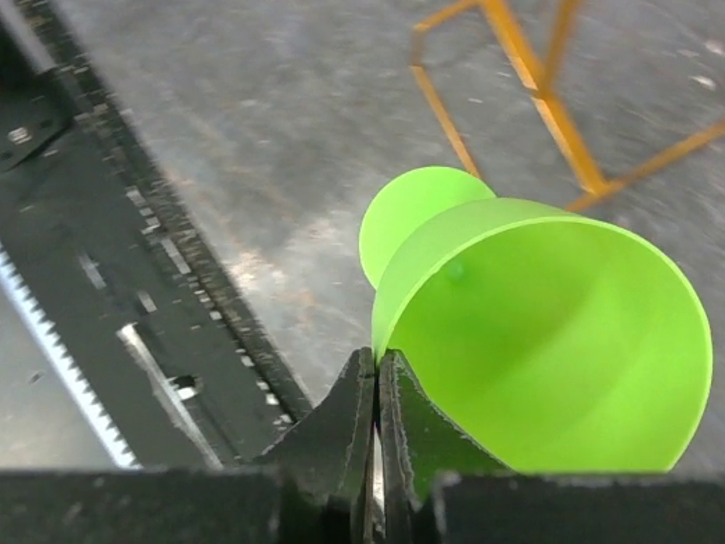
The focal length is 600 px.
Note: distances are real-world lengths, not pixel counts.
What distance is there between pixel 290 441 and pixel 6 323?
46.6 cm

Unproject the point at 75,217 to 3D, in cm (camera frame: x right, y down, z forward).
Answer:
(-21.9, -4.1, 46.8)

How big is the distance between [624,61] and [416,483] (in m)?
0.422

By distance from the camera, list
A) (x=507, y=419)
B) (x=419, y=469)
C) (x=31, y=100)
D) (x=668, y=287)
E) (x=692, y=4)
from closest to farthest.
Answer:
(x=419, y=469) < (x=668, y=287) < (x=507, y=419) < (x=692, y=4) < (x=31, y=100)

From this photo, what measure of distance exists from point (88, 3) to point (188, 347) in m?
0.283

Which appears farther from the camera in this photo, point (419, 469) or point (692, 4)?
point (692, 4)

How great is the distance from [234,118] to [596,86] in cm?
26.2

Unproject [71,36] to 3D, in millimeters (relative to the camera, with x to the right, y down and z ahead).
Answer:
(-229, -185, 485)

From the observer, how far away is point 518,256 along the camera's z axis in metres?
0.185

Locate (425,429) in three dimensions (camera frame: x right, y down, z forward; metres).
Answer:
(0.010, 0.024, 0.091)

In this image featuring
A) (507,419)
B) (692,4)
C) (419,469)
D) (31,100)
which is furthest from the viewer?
(31,100)

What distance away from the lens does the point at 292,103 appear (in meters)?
0.450

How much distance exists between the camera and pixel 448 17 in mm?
435

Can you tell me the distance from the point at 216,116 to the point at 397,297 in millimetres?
362

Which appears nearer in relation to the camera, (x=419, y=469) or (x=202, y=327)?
(x=419, y=469)

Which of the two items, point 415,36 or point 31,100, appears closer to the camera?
point 415,36

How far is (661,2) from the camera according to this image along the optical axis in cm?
41.2

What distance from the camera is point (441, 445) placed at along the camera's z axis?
84mm

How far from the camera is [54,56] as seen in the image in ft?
1.594

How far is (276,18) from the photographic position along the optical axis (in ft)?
1.499

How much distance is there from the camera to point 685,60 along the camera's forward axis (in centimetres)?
40.6

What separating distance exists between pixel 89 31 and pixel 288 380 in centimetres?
31.5

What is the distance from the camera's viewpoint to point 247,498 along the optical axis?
33 millimetres
